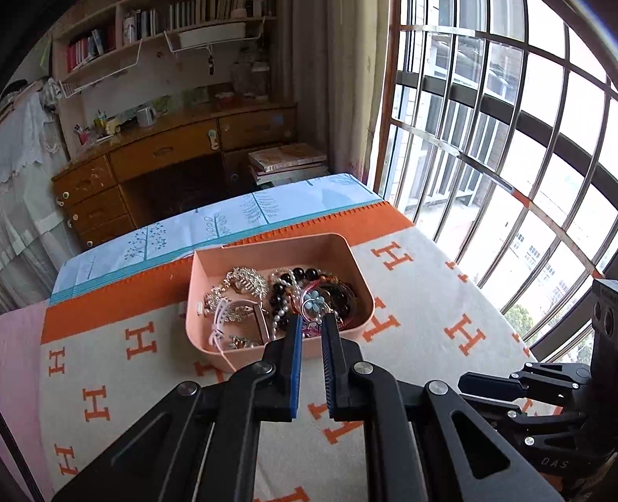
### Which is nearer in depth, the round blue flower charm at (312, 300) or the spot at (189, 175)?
The round blue flower charm at (312, 300), I think.

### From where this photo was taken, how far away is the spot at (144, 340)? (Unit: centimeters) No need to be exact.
Approximately 22 centimeters.

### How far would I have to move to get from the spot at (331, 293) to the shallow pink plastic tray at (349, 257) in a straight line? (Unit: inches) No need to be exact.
Around 2 inches.

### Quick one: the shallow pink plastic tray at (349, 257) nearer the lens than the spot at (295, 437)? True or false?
False

